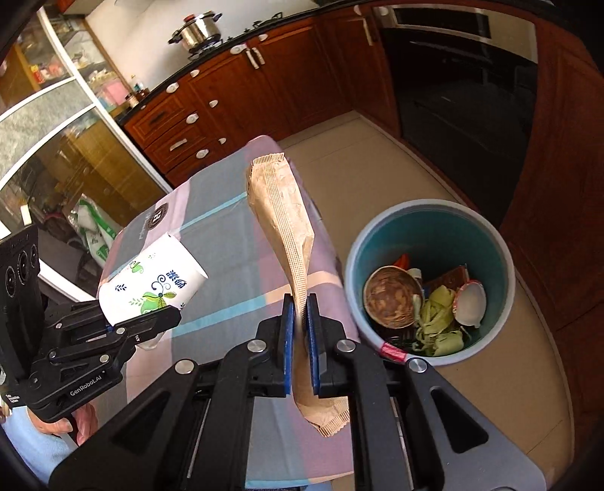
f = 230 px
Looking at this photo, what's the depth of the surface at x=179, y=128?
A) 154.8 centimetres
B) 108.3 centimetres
B)
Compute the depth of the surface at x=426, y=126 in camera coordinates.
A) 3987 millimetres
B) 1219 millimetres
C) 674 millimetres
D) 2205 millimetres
C)
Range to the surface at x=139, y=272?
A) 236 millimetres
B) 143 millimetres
B)
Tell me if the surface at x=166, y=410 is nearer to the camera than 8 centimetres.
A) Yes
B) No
A)
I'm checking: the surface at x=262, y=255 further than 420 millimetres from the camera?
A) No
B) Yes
A)
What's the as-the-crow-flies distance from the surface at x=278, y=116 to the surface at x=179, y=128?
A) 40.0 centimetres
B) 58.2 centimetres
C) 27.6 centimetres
B)
